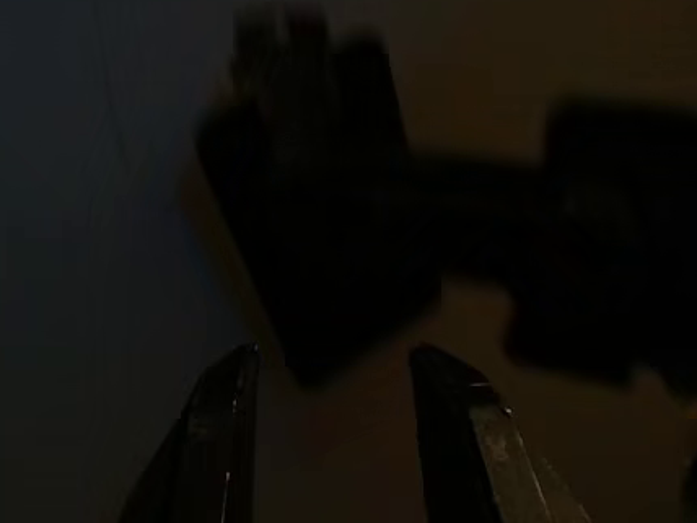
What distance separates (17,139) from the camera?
0.550ft

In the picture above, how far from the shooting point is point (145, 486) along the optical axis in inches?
3.00

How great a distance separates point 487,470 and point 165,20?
15.7 cm

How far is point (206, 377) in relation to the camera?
99 mm

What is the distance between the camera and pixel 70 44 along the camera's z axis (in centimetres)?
17.1

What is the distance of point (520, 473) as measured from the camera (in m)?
0.078

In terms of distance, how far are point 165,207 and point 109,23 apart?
5.4 centimetres

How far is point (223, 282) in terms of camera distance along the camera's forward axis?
214 millimetres

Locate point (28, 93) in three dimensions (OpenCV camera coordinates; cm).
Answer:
(-8.5, -4.5, 16.7)

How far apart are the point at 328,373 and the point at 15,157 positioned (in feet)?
0.406

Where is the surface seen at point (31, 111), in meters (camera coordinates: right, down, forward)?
(-0.085, -0.040, 0.168)

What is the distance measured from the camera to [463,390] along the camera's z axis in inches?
3.64

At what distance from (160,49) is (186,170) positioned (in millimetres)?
35

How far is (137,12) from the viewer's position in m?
0.179

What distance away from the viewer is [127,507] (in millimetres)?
73

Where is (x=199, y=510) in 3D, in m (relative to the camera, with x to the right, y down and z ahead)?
(-0.017, 0.029, 0.072)

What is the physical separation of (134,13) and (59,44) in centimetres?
2.3

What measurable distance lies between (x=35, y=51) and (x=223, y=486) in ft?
0.458
